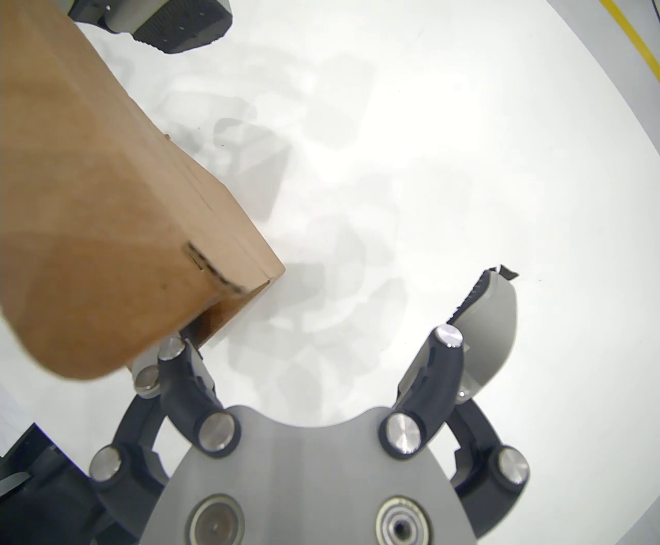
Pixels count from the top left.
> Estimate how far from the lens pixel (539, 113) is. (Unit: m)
It's 0.200 m away.
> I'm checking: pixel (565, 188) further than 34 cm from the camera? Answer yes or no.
No
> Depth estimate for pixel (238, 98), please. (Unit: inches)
Approximately 7.4 in.
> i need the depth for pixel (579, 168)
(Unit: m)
Pixel (579, 168) sits about 0.204 m away.
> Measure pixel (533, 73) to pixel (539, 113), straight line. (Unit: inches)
Estimated: 1.4 in.
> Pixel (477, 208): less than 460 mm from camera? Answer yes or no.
Yes
